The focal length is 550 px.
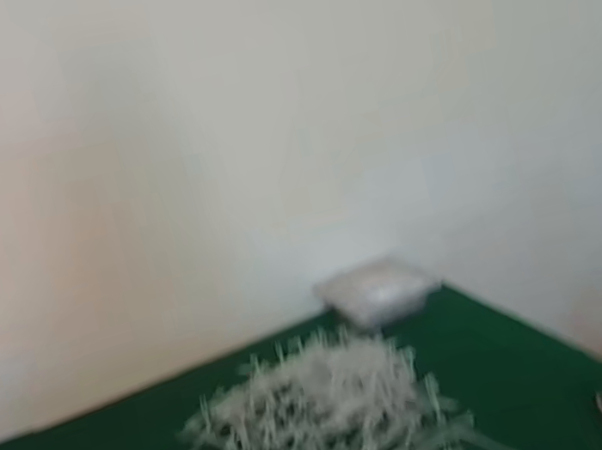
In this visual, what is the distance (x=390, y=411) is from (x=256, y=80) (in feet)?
1.991

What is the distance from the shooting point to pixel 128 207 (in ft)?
3.050

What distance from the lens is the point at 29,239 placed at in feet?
2.710

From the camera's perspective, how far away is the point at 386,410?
71.0 cm

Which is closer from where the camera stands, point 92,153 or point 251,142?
point 92,153

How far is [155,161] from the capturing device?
0.951 metres

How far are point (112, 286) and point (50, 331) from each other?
4.65 inches

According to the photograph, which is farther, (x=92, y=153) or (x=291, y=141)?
(x=291, y=141)

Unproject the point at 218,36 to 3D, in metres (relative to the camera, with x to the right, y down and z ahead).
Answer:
(-0.143, -0.325, 0.938)

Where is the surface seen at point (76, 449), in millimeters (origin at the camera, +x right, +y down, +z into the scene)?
(-333, 332, 808)

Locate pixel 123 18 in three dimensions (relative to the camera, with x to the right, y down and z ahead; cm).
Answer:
(-28.5, -33.2, 87.6)

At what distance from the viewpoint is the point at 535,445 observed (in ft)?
2.646

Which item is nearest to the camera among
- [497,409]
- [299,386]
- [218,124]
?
[299,386]

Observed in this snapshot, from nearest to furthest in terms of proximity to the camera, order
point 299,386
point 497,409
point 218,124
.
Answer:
1. point 299,386
2. point 497,409
3. point 218,124

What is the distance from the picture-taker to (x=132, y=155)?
930 mm

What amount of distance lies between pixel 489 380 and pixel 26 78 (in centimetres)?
85.0

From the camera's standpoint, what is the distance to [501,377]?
0.850 meters

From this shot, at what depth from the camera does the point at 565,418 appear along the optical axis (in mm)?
783

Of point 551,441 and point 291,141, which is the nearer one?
point 551,441

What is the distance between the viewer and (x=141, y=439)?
869 millimetres

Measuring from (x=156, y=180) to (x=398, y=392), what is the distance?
1.759ft

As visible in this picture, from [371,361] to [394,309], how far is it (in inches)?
4.44

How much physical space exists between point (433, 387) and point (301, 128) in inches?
20.65
